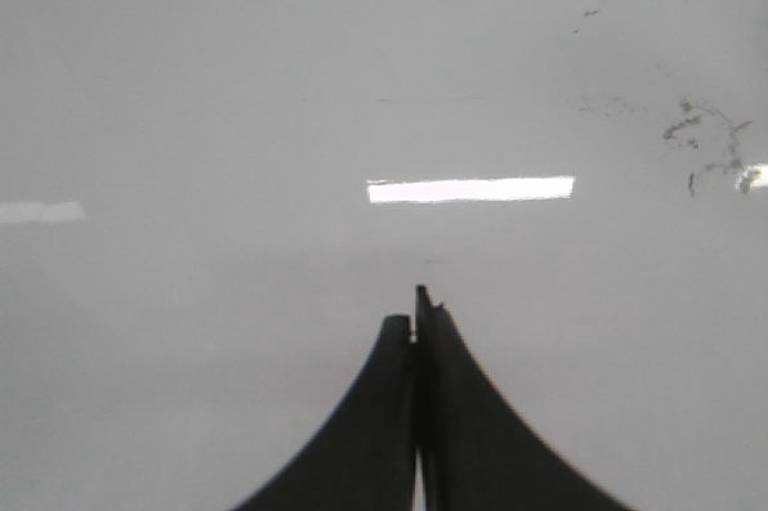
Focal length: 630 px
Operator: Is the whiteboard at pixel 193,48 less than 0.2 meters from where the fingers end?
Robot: No
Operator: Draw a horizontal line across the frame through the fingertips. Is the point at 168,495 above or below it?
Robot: Below
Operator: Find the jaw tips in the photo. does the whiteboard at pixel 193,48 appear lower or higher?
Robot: Higher
